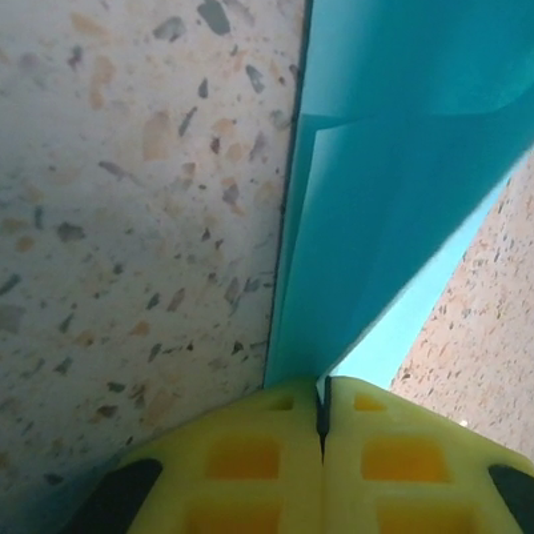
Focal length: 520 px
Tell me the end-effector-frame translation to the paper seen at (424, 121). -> 0.6 inches right; 1.9 inches up; 0.6 inches forward
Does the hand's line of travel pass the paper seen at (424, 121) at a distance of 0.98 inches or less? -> no
